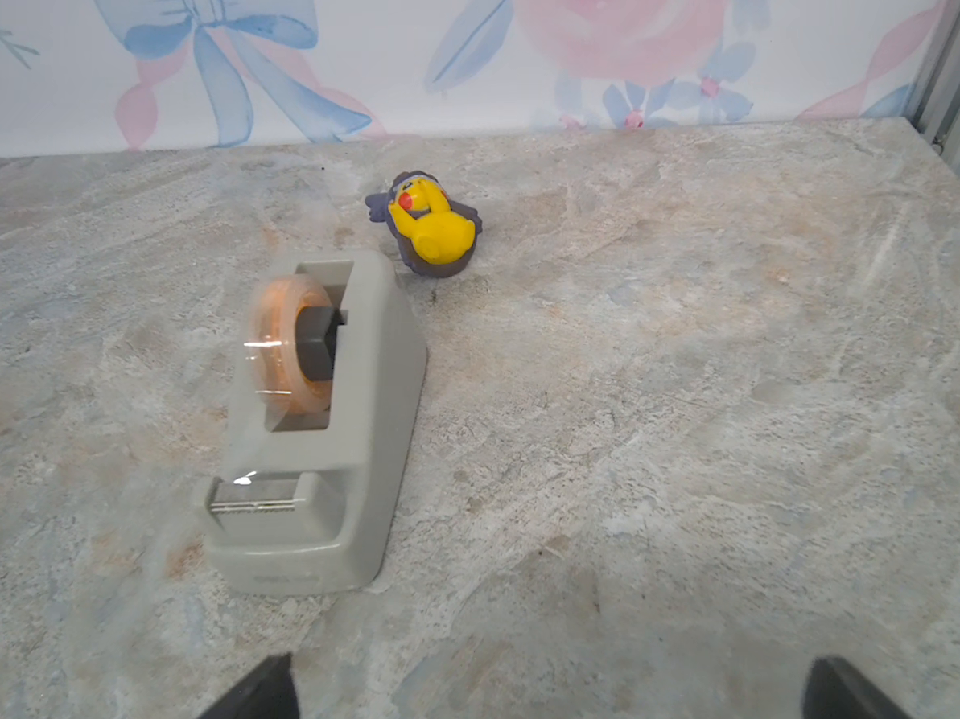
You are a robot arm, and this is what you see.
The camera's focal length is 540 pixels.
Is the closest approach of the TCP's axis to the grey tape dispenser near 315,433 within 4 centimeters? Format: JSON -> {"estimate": false}
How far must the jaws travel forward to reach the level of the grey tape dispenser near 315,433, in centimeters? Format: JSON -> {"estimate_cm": 9.6}
